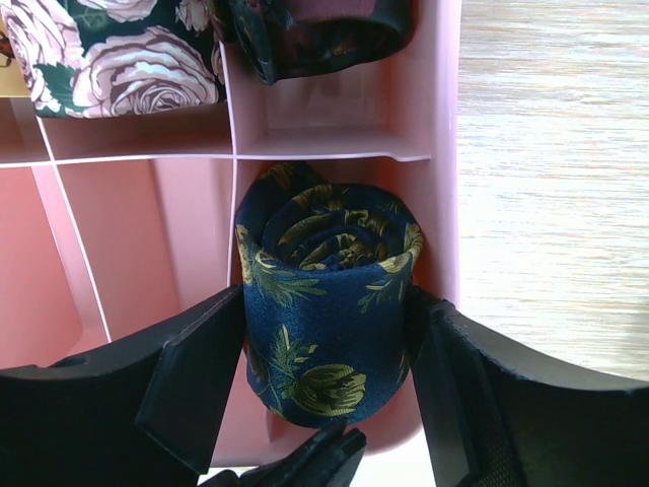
How far does the pink organizer box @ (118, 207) sit from the gripper fingertips?

0.09 meters.

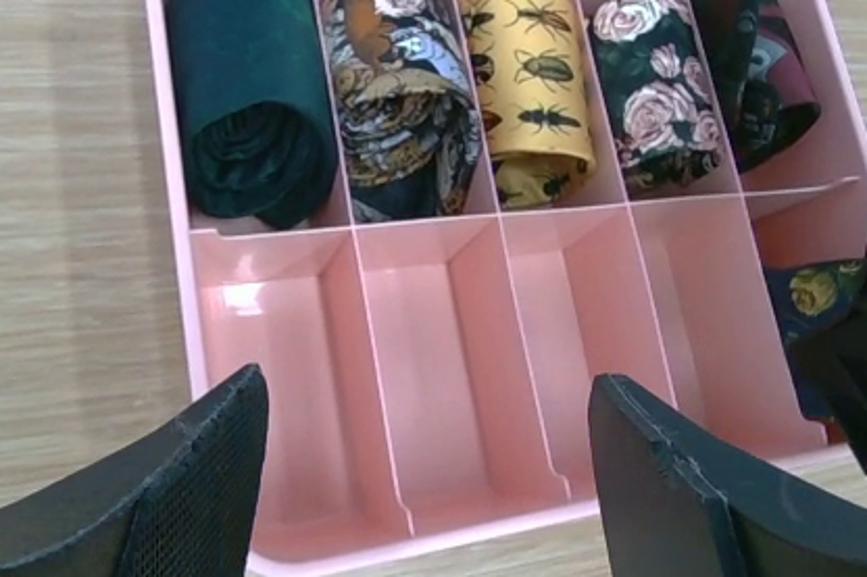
How far does the pink plastic compartment tray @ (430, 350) sit from the gripper fingertips?

0.22 meters.

